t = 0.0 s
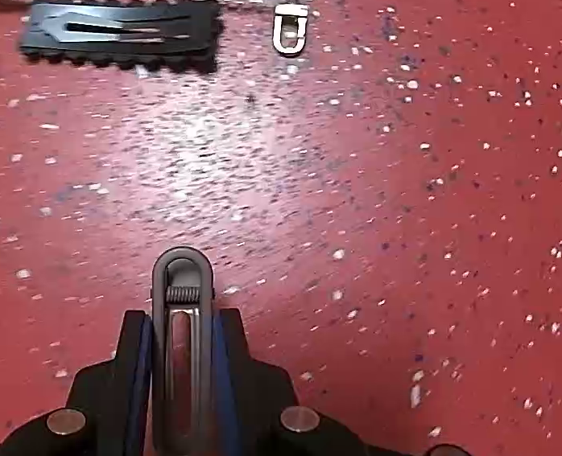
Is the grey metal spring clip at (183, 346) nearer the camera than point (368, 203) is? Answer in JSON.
{"result": true}
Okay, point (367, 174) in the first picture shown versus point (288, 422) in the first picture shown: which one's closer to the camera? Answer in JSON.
{"result": "point (288, 422) in the first picture shown"}
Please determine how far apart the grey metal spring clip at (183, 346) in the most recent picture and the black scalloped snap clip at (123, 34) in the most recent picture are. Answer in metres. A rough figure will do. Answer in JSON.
{"result_m": 0.12}
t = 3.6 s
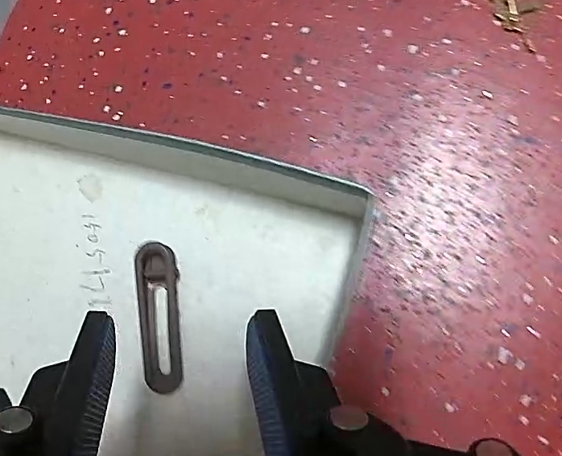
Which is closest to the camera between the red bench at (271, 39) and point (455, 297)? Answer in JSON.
{"result": "point (455, 297)"}
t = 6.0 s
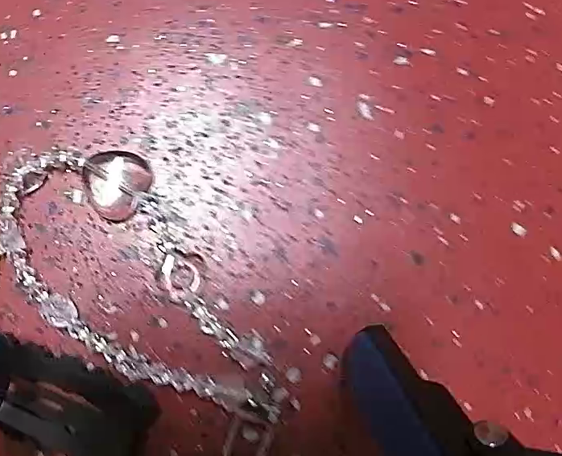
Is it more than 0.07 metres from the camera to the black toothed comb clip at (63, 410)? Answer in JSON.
{"result": true}
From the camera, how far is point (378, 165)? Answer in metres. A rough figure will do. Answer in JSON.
{"result_m": 0.14}
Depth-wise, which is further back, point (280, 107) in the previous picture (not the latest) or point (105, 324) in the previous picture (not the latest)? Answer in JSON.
{"result": "point (280, 107) in the previous picture (not the latest)"}
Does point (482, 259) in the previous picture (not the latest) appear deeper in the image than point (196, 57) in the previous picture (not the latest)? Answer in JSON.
{"result": false}
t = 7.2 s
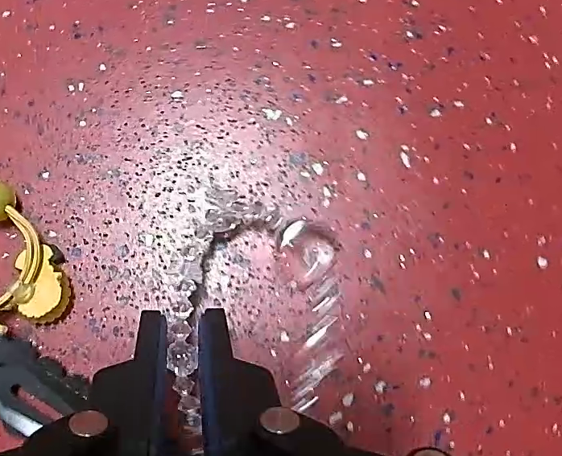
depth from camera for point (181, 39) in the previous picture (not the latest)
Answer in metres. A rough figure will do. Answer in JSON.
{"result_m": 0.14}
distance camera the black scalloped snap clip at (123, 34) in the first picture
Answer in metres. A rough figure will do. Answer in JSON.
{"result_m": 0.17}
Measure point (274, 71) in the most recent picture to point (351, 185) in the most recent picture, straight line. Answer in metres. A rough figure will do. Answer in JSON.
{"result_m": 0.05}
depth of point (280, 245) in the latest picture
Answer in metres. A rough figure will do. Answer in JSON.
{"result_m": 0.15}
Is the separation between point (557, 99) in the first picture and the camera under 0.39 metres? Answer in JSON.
{"result": true}
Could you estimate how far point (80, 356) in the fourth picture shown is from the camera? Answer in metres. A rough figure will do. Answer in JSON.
{"result_m": 0.14}
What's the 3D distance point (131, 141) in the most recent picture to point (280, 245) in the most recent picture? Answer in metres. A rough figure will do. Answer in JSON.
{"result_m": 0.06}
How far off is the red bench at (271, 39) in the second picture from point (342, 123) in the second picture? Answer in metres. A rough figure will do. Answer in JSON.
{"result_m": 0.05}
